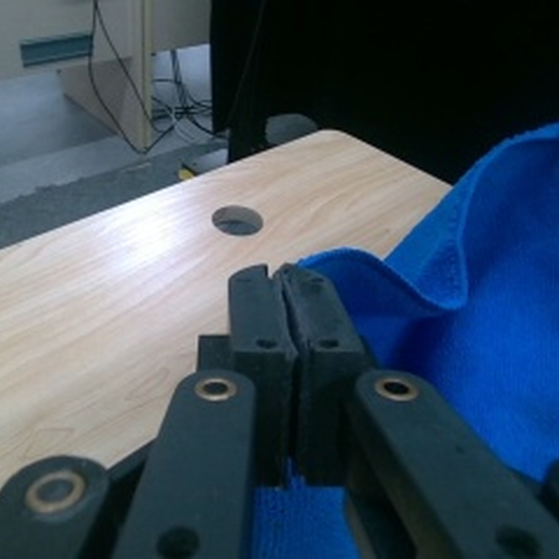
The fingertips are 200 mm off the work surface.
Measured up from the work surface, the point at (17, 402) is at 0 mm.
